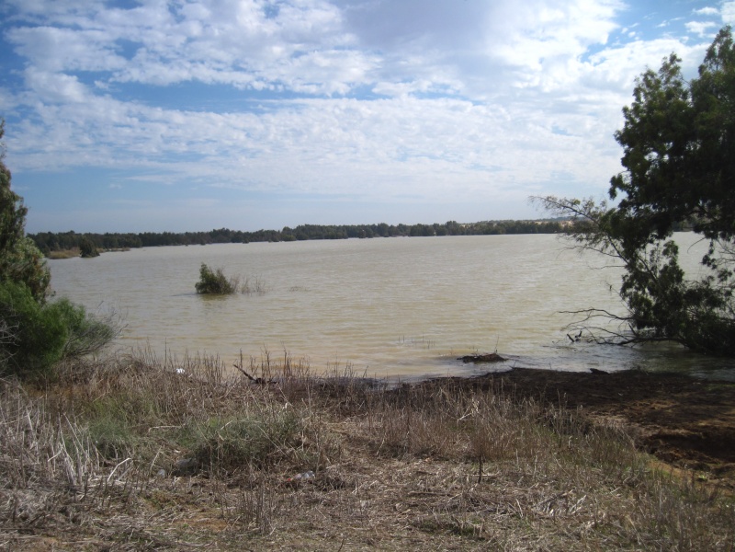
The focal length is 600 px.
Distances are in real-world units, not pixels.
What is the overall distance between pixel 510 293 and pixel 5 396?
26.0 metres

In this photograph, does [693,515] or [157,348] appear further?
[157,348]

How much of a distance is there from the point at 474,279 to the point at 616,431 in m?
33.6

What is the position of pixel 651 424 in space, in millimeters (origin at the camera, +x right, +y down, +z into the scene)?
(4065, 2121, 8531)

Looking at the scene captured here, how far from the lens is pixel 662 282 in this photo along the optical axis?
15.6 m

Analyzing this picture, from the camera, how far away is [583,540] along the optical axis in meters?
4.13

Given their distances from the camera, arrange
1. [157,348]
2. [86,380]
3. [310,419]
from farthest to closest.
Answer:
[157,348], [86,380], [310,419]

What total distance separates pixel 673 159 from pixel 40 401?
1372 cm

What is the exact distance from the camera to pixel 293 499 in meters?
4.99

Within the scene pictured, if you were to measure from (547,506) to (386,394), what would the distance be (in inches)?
232

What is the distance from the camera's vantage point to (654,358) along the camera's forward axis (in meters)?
15.2

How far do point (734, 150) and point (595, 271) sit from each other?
33557 mm

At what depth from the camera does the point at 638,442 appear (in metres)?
7.42

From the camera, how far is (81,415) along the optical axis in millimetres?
7430

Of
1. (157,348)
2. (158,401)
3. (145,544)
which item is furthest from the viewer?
(157,348)

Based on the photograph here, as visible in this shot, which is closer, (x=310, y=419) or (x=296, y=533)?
(x=296, y=533)

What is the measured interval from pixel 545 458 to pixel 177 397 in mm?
4991

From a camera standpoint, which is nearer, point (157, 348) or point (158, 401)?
point (158, 401)

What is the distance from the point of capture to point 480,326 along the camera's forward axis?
69.6 feet

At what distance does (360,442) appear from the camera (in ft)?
22.7

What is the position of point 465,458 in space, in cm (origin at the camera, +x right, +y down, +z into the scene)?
(103, 191, 626)

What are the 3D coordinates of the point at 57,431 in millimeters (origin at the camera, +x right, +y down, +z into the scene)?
(-3205, 1610, 6168)

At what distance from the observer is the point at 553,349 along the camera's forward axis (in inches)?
669
